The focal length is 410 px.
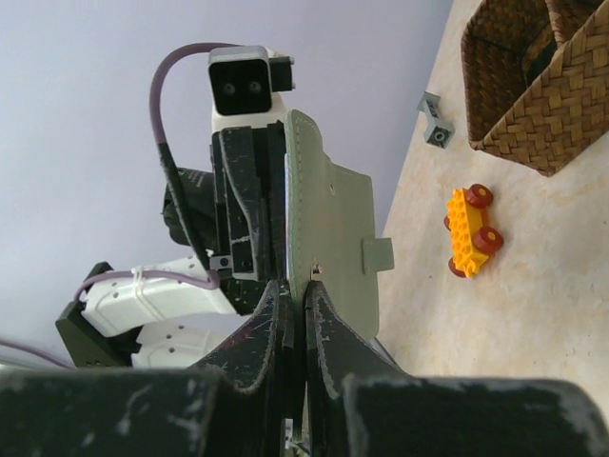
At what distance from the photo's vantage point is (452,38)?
725mm

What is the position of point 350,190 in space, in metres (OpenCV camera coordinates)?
(0.021, -0.017, 0.190)

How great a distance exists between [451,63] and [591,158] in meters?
0.43

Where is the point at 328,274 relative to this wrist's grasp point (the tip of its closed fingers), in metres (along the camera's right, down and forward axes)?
(0.011, -0.004, 0.008)

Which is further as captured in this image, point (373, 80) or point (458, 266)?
point (373, 80)

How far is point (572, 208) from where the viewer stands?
331 millimetres

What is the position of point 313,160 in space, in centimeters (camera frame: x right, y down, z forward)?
(0.3, -2.5, 15.1)

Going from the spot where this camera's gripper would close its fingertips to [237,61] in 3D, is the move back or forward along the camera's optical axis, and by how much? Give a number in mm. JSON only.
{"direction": "forward", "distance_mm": 127}

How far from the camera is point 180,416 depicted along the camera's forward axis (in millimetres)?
31

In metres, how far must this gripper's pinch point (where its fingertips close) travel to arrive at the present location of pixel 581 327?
0.25

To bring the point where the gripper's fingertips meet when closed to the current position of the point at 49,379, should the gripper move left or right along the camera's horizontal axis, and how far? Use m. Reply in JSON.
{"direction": "left", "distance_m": 0.019}

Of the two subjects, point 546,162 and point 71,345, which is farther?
point 71,345

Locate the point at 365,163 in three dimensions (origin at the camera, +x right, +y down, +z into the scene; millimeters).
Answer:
(127, -134, 848)

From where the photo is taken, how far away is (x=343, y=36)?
820 millimetres

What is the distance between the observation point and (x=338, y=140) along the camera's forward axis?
0.84m

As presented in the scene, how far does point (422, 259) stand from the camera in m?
0.59

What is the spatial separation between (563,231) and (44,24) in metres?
0.89

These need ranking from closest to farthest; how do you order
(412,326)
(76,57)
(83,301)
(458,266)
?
(458,266), (83,301), (412,326), (76,57)

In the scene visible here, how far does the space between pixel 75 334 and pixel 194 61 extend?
0.55 m

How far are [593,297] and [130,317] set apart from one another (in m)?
0.43

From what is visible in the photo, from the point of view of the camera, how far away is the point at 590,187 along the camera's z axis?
31.7cm

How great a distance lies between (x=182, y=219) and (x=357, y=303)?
0.681 ft

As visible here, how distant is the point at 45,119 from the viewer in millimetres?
769

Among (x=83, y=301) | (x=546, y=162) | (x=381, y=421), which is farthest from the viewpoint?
(x=83, y=301)

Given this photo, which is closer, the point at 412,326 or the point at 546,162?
the point at 546,162

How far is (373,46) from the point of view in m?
0.83

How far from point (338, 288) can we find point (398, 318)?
18.95 inches
